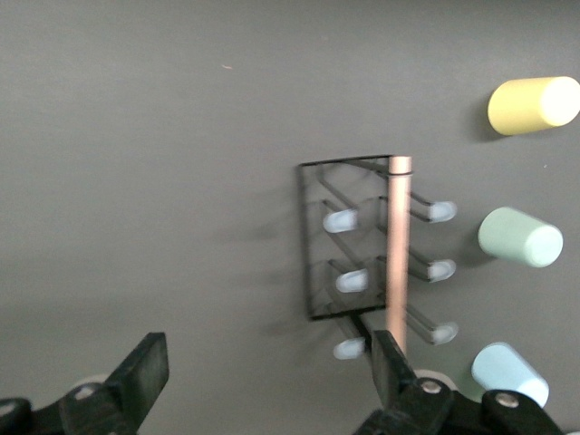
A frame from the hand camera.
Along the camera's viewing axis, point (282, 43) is 44 cm out.
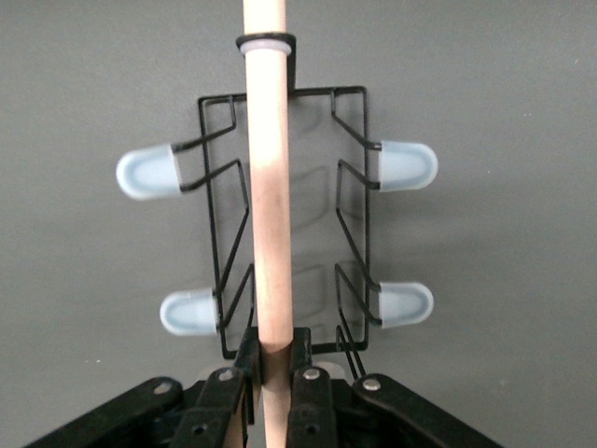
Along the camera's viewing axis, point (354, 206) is 30 cm out.
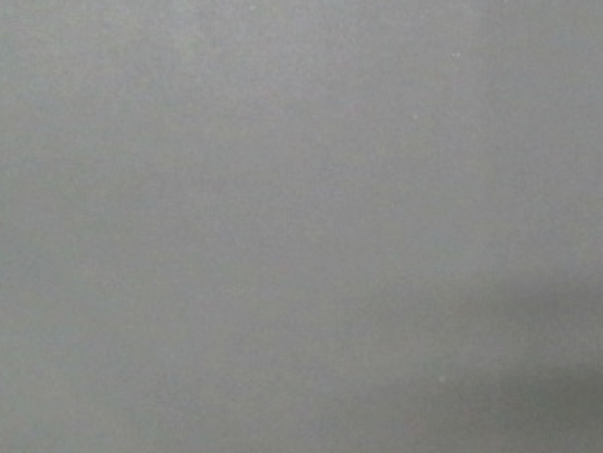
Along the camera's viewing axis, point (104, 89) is 58 cm out.
